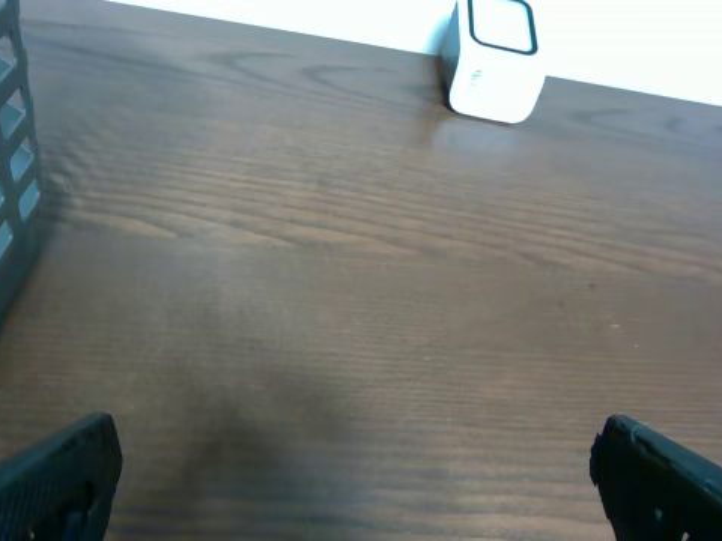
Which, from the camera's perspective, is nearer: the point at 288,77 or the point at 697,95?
the point at 288,77

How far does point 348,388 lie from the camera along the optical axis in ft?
0.84

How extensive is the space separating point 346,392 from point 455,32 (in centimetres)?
40.2

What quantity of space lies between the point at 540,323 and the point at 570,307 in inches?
1.31

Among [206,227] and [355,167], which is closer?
[206,227]

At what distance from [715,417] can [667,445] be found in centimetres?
28.6

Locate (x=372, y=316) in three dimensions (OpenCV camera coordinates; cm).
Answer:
(0.7, 2.7, 29.3)

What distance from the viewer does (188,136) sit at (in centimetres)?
37.1

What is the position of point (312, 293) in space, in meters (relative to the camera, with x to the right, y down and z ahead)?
(-0.030, 0.014, 0.294)

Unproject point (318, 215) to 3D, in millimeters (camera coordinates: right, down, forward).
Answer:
(-30, -38, 343)

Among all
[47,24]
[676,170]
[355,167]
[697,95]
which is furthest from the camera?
[697,95]

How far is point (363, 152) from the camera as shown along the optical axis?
409 millimetres

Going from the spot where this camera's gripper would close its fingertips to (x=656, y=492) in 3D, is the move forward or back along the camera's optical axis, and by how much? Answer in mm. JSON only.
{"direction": "back", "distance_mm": 17}

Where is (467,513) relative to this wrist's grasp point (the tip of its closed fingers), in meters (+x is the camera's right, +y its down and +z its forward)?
(0.052, 0.079, 0.131)

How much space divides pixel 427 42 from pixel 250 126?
28.4cm

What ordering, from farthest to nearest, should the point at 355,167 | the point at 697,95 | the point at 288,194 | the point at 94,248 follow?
the point at 697,95
the point at 355,167
the point at 288,194
the point at 94,248

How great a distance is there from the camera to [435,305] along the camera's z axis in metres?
0.31

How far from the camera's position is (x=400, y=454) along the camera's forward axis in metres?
0.24

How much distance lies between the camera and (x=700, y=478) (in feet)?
0.23

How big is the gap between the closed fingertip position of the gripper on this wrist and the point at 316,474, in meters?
0.14

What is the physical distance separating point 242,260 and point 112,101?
194 mm

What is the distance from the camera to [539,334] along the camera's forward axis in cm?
31.5

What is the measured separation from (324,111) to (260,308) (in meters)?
0.23

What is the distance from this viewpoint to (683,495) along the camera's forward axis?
72 millimetres

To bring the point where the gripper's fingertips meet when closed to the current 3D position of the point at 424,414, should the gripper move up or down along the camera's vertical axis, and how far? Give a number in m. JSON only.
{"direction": "down", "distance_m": 0.041}

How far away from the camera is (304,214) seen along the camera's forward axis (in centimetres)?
34.1

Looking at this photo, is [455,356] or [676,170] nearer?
[455,356]
